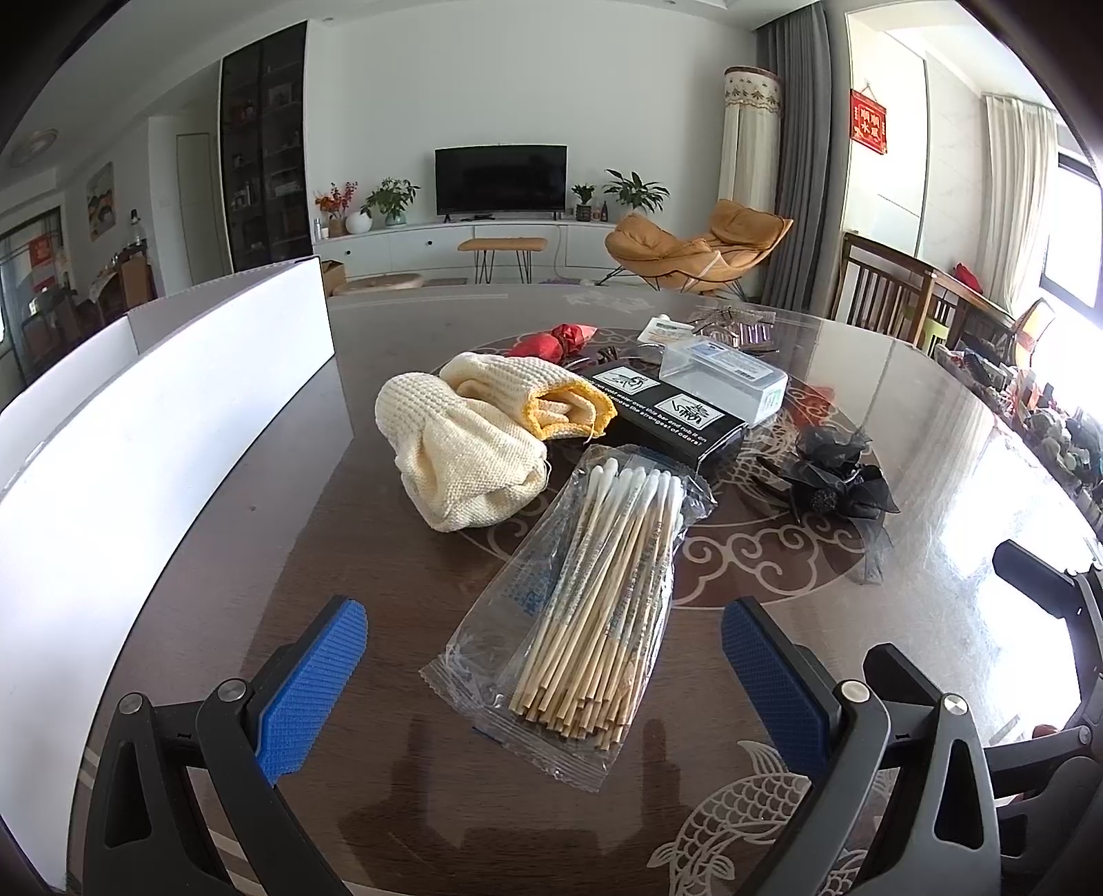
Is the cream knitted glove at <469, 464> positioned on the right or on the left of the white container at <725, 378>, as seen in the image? Left.
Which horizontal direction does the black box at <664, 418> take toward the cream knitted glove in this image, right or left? Left.
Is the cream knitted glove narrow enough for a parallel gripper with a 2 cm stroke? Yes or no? No.
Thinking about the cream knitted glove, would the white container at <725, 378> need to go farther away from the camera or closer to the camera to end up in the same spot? Closer.
